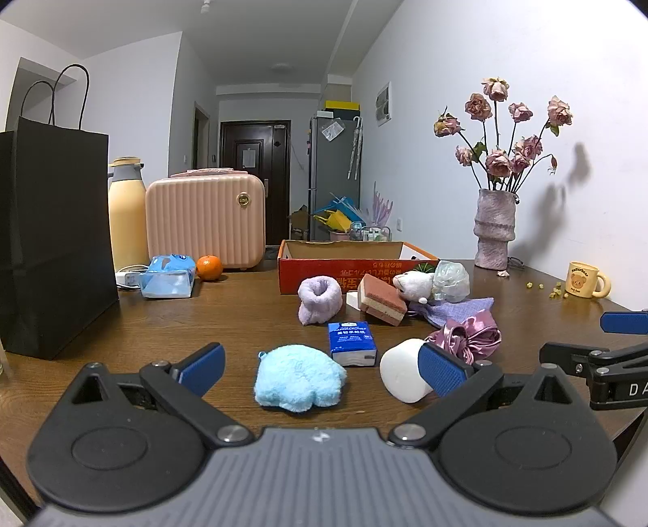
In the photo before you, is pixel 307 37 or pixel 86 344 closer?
pixel 86 344

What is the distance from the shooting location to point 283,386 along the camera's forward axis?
10.22 inches

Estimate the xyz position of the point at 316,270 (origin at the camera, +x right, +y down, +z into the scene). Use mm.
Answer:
(-11, 0, 574)

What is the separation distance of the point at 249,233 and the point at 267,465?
2.276 feet

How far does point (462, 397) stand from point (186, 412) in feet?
0.244

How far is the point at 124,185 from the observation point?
0.646 meters

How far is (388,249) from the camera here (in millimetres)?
808

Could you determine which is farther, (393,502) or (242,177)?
(242,177)

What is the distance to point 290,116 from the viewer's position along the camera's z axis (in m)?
4.531

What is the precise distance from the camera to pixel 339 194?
330.1cm

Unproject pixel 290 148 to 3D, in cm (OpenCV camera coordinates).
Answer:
(-53.8, -201.8, 470.0)

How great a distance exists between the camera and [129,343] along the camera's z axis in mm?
358

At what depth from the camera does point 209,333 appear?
0.414 meters

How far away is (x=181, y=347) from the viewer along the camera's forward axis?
14.36 inches

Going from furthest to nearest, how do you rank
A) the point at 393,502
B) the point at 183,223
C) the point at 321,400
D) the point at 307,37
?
the point at 307,37 → the point at 183,223 → the point at 321,400 → the point at 393,502

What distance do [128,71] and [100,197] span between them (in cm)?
305.2

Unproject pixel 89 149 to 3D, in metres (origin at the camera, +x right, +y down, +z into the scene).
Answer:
(-0.396, -0.206, 0.369)

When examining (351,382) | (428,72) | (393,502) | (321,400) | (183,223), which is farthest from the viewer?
(428,72)

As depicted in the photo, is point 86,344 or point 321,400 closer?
point 321,400

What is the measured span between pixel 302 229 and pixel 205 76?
273.6cm

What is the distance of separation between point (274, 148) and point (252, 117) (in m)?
0.667

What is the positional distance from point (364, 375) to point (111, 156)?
325.8 centimetres

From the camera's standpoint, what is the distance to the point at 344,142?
10.322 feet
